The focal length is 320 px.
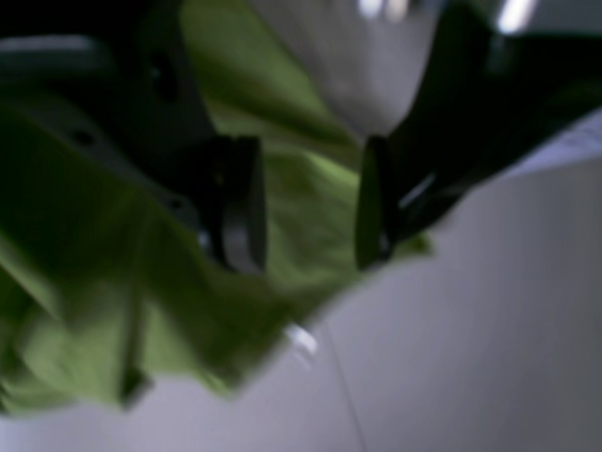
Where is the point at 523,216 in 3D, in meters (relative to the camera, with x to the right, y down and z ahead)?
(0.211, -0.009, 0.313)

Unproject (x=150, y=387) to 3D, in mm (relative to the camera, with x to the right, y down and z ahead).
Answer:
(-103, 110, 230)

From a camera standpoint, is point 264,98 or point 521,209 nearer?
point 264,98

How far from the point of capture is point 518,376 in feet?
1.131

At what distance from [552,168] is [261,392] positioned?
33.1 centimetres

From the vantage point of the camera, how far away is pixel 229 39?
0.203 meters

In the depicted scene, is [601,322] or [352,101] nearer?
[352,101]

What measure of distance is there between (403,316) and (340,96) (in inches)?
7.64

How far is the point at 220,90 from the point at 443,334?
0.281 meters

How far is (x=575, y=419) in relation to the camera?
388 millimetres

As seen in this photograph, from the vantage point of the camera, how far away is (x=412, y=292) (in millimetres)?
288

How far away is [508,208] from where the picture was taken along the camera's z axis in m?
0.306

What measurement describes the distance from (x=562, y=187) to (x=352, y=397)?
28.2 centimetres

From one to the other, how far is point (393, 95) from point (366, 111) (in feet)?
0.082

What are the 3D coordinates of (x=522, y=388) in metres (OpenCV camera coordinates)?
(0.231, 0.170, 0.349)

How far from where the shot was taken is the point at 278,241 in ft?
0.781

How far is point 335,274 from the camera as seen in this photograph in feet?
0.846

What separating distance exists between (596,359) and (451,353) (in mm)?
215

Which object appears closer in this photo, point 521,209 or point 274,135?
point 274,135

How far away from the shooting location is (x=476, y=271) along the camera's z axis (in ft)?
1.006

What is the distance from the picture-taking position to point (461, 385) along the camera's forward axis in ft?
1.055
